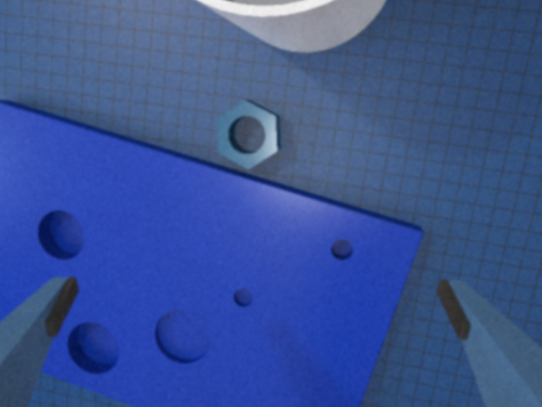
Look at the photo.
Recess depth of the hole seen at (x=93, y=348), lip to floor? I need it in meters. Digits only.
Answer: 0.010
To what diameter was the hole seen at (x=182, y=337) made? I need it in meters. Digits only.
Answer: 0.028
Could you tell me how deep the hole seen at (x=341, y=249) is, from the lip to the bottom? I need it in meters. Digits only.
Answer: 0.008
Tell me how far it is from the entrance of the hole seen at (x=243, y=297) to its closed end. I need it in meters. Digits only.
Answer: 0.004
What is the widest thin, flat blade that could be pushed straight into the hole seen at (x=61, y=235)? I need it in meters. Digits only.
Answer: 0.025
